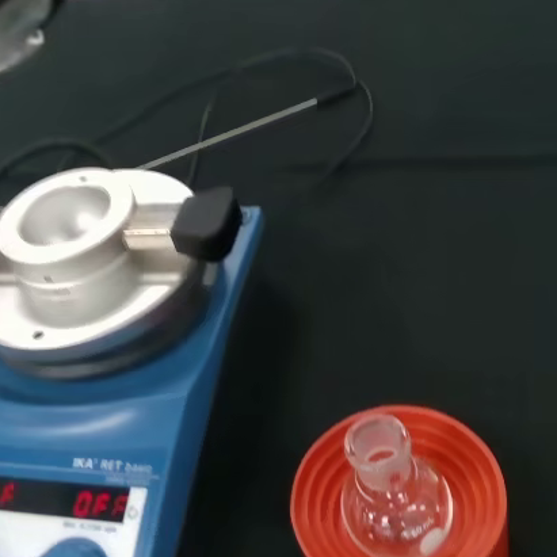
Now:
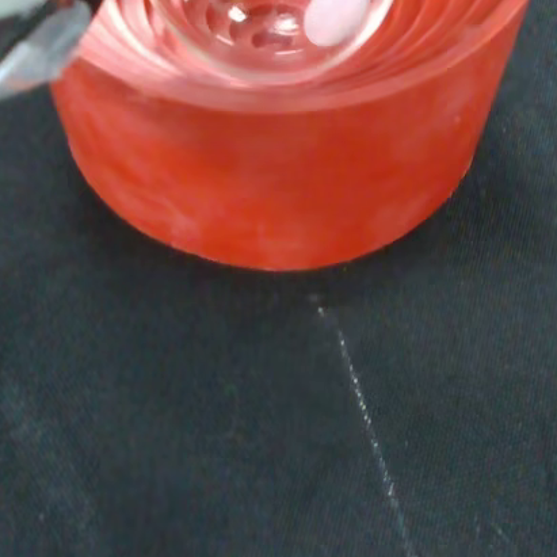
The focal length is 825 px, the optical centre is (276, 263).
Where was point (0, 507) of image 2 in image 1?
out of view
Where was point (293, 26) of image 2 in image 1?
[415, 547]
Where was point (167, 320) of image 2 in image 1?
out of view
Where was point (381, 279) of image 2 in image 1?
out of view
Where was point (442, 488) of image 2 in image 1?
out of view
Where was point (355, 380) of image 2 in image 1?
out of view
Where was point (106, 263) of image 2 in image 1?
out of view
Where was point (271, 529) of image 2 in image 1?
out of view
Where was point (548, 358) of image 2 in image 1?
out of view
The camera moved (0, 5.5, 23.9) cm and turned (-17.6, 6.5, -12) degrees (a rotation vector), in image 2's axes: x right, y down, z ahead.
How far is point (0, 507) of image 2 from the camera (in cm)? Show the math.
In image 1: out of view, so can't triangulate
Depth: about 14.1 cm
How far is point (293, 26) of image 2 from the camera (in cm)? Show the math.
In image 1: (415, 547)
Lens distortion: small
With the camera's turn undone = (415, 547) rotated by (17.6, -6.5, 12) degrees = (283, 295)
Shift in y = 295 - 26 = 269 px
Pixels from centre = 295 - 263 = 32 px
Depth = (focal length * move down - pixels from centre * move ahead) / shift = (825 * 5.5 - 32 * 23.9) / 269 = (4537.5 - 764.8) / 269 = 3772.7 / 269 = 14.0 cm
